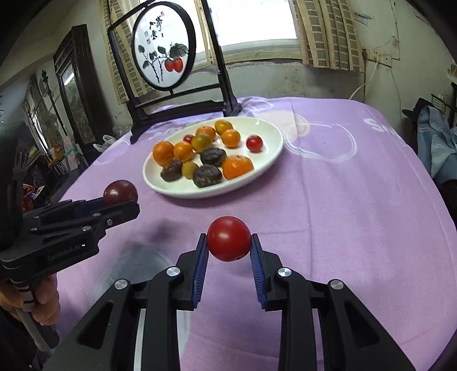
Name the side of the dark wrinkled fruit near (x=207, y=175) where the cherry tomato near (x=121, y=191) is, left or right.
Answer: left
Hit the cherry tomato near (x=121, y=191) sideways toward the farthest side edge of the frame. Which way is that, left or right?
Answer: right
